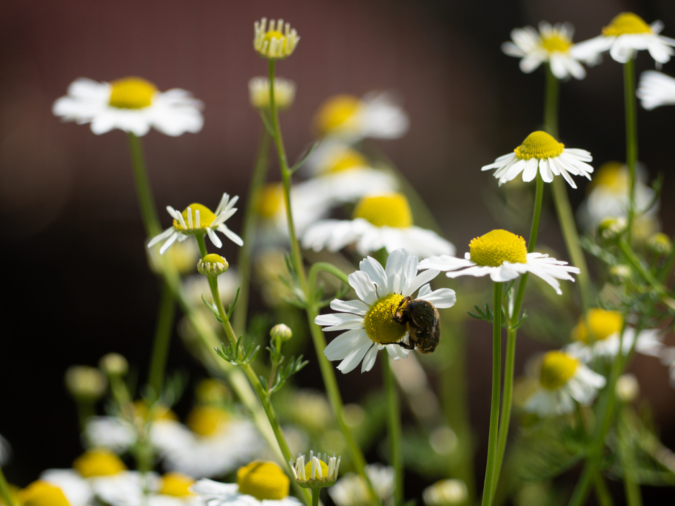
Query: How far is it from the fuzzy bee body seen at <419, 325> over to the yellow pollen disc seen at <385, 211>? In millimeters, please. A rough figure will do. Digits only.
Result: 41
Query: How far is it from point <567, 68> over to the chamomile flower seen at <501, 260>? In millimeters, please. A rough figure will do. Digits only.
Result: 47
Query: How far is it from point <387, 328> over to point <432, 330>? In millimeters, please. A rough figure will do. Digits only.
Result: 6
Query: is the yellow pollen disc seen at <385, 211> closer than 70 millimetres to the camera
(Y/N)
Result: N.
